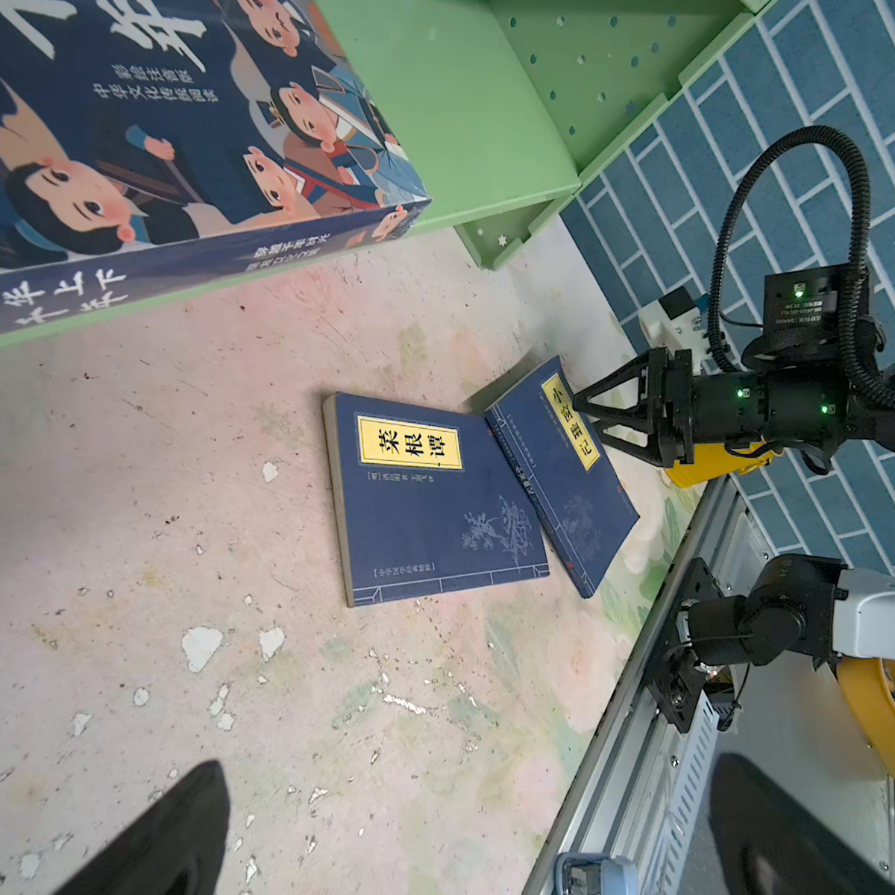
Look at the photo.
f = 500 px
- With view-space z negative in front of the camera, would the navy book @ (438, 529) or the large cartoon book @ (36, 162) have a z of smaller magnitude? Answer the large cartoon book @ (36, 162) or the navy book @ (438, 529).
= the large cartoon book
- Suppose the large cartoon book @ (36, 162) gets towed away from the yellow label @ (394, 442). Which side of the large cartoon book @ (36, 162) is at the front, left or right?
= left
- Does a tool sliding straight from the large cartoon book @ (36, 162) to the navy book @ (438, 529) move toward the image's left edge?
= no
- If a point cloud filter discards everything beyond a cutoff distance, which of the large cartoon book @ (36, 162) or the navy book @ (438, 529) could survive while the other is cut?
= the large cartoon book
